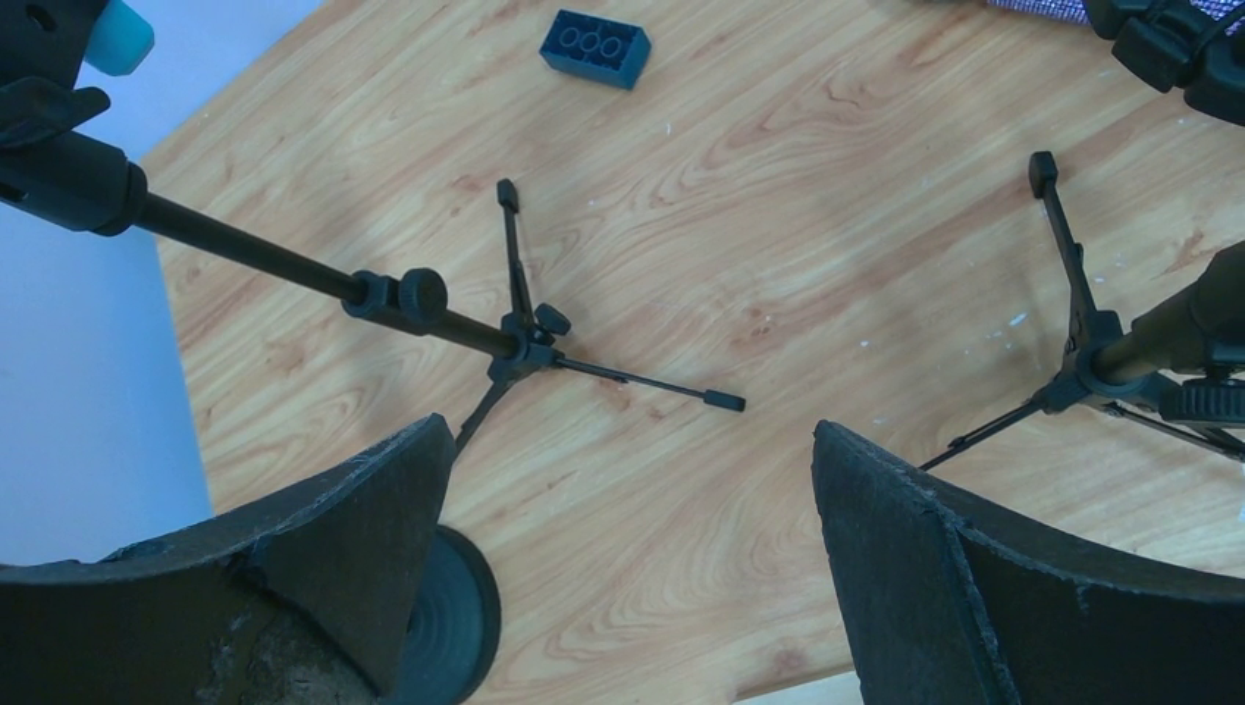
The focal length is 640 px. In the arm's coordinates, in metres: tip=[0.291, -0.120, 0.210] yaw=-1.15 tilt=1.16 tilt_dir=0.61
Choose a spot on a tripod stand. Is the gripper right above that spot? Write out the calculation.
Tripod stand: pixel (1187, 338)
Going straight down, the gripper lands at: (775, 477)
Gap right in the image ≈ 0.126 m
Gap up in the image ≈ 0.025 m
Image right, in the arm's axes = (cos(yaw), sin(yaw)) = (cos(-1.15), sin(-1.15)) = (0.408, -0.913)
Image up, in the arm's axes = (-sin(yaw), cos(yaw)) = (0.913, 0.408)
Move = gap right × image right + gap up × image up = 0.126 × (0.408, -0.913) + 0.025 × (0.913, 0.408) = (0.074, -0.105) m
Target = tip + move = (0.291, -0.120) + (0.074, -0.105) = (0.365, -0.225) m
Distance to move = √(0.074² + (-0.105)²) = 0.128 m
Lined up (within 0.02 m)? 0.128 ≥ 0.02, so no
